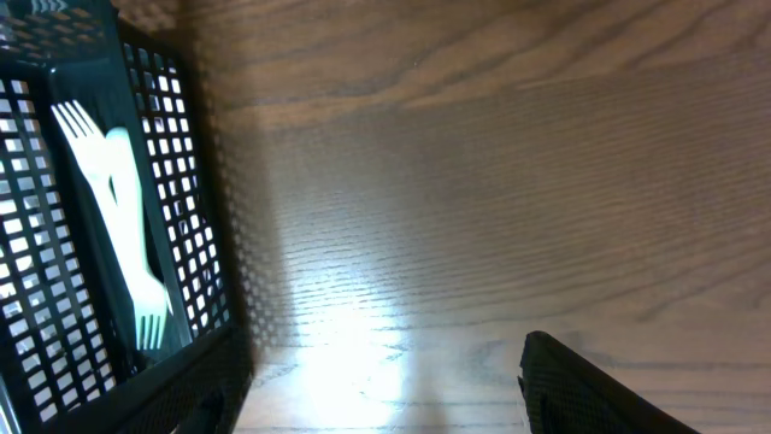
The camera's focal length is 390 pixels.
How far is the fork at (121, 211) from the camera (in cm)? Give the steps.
Real size ≈ 16.8 cm
Edges: (85, 110), (163, 330)
Apparent size = sqrt((163 - 85)^2 + (330 - 110)^2) = 233 px
Depth = focal length * real size / apparent size = 390 * 16.8 / 233 = 28.1 cm
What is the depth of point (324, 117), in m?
0.270
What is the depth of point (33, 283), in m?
0.251
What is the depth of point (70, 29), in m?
0.216
